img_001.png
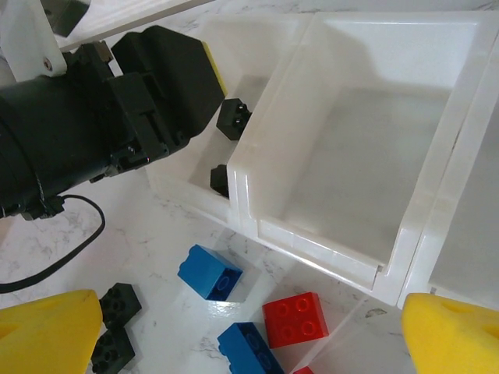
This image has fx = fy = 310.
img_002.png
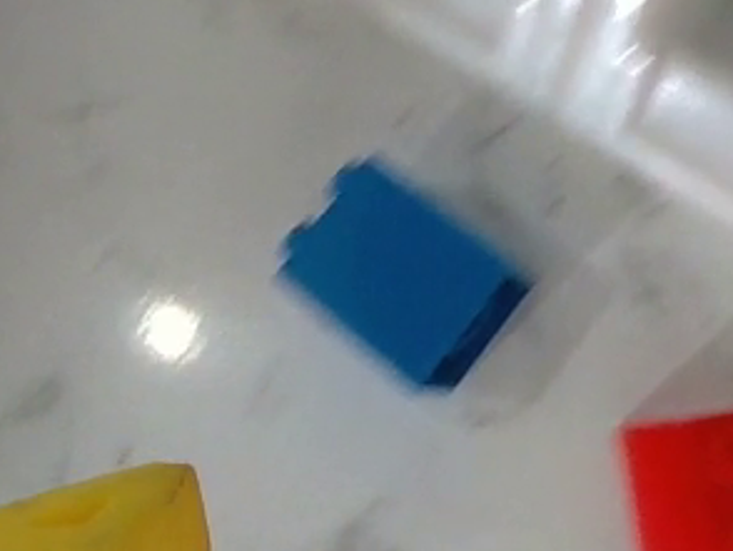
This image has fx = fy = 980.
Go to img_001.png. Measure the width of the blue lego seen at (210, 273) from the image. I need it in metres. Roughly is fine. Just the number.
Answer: 0.05
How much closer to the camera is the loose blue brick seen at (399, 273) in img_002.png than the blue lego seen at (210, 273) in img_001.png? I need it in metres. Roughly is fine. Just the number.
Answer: 0.06
